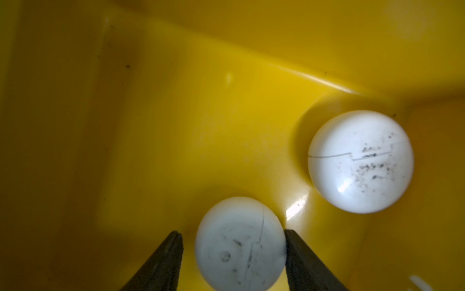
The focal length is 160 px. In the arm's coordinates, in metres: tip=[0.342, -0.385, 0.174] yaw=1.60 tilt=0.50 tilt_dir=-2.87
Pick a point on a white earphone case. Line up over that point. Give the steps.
White earphone case: pixel (239, 247)
Going straight down, the gripper lands at: (232, 236)
Error right in the picture ≈ 0.005 m
Error up in the picture ≈ 0.004 m
Picture right, in the arm's axes = (cos(yaw), sin(yaw)) = (cos(1.60), sin(1.60)) = (-0.029, 1.000)
Picture up, in the arm's axes = (-sin(yaw), cos(yaw)) = (-1.000, -0.029)
Move = error right * picture right + error up * picture up = 0.005 * (-0.029, 1.000) + 0.004 * (-1.000, -0.029) = (-0.004, 0.005) m
Goal = tip + move = (0.342, -0.385) + (-0.004, 0.005) = (0.338, -0.380) m
Distance to move = sqrt((-0.004)^2 + 0.005^2) = 0.006 m
Lined up before moving (within 0.02 m)? 0.006 < 0.02, so yes
